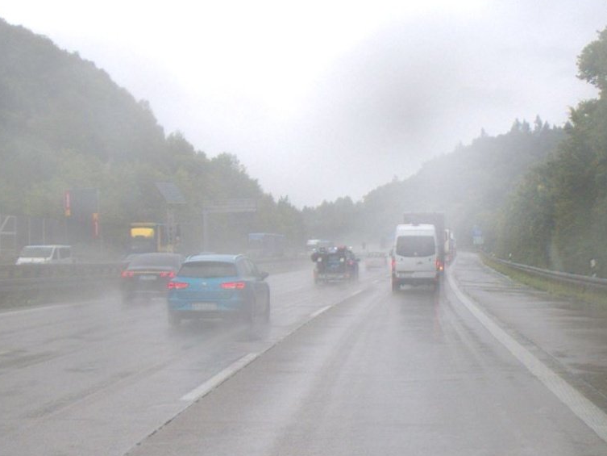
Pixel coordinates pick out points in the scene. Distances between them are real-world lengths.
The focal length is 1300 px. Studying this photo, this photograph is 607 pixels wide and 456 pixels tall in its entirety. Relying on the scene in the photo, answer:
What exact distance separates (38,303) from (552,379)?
24404 millimetres

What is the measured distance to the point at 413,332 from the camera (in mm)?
51587

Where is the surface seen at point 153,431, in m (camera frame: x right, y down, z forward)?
(-1.27, 1.65, 11.19)

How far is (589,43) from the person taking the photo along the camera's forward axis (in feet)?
162

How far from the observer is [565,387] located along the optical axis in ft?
47.2

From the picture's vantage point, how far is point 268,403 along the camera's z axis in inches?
512

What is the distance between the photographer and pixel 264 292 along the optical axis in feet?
81.7

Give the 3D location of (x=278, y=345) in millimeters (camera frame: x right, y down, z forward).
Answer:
(-383, 1756, 20631)

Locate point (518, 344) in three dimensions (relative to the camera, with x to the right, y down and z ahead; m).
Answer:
(3.53, 1.82, 21.14)

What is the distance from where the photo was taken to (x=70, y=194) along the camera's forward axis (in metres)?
49.7

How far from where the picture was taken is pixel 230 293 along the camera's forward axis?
2488 cm

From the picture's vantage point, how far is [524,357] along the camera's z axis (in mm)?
18676

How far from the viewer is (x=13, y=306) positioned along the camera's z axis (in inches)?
1394
